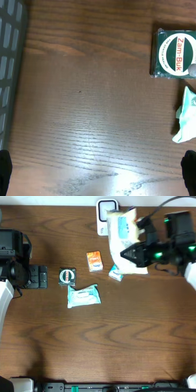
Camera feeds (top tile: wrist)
1. Would the gripper still be short of the green tin at (178, 54) after advancing 90 millimeters in the direction it points? Return JSON.
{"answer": true}
2. The green tin at (178, 54): left or right of the hand? Return JSON.
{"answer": "right"}
